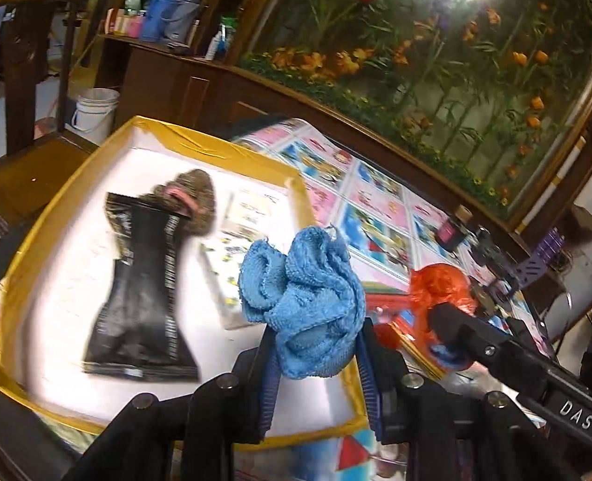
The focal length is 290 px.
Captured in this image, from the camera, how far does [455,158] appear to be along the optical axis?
4.347ft

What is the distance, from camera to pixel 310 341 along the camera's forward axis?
0.321 ft

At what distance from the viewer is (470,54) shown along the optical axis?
1000mm

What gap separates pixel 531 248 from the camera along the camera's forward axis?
1.302m

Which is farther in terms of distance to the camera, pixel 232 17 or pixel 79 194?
pixel 232 17

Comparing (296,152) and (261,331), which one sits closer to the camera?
(261,331)

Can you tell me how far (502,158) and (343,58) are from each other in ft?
3.319

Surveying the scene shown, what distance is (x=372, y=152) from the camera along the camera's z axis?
1325 millimetres

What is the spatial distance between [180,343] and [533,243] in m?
1.889

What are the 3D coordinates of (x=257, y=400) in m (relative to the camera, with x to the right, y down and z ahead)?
(-0.012, 0.046, 0.073)

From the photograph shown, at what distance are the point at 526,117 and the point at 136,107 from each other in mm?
2173

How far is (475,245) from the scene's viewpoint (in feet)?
1.919

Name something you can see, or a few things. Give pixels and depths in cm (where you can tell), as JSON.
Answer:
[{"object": "crumpled blue cloth", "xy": [305, 305], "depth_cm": 9.9}, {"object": "black pouch", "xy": [145, 296], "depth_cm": 15.0}, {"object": "yellow-rimmed tray", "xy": [23, 264]}]

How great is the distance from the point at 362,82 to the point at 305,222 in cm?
124.9

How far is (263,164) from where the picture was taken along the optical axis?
1.183 feet

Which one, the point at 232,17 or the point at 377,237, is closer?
the point at 377,237

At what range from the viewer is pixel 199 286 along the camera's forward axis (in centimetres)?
21.7

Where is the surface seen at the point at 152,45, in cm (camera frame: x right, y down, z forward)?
(-80.0, -105.0, 114.1)
